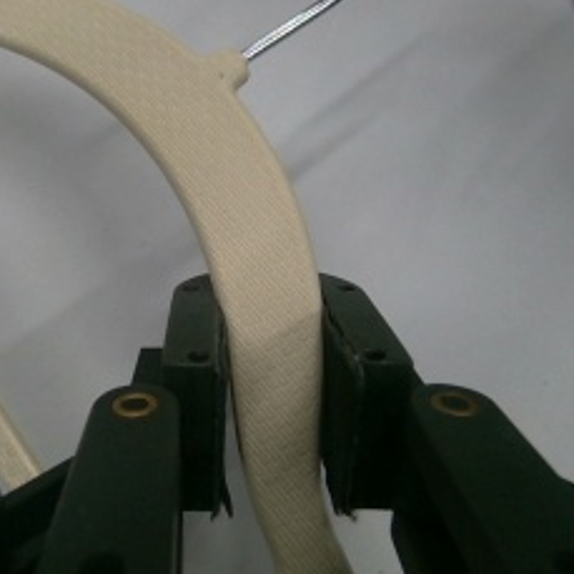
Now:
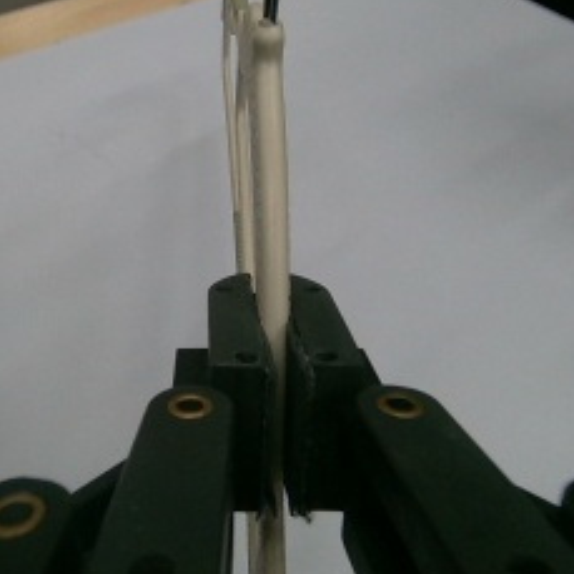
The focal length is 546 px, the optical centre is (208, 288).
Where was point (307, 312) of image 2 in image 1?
on the gripper
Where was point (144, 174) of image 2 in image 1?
out of view
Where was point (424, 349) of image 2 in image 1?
hidden
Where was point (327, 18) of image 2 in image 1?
out of view
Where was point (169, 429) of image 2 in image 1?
on the gripper
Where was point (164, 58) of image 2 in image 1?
out of view
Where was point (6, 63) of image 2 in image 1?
out of view
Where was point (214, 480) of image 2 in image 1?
on the gripper
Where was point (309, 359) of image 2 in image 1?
on the gripper
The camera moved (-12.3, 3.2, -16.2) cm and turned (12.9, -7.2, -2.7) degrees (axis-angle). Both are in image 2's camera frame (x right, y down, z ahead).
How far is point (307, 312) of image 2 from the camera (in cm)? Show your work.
Match in image 1: it moves with the camera, so can't triangulate
Depth ≈ 9.0 cm
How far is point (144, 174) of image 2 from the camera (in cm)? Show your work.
Match in image 1: out of view, so can't triangulate
Depth ≈ 31.8 cm
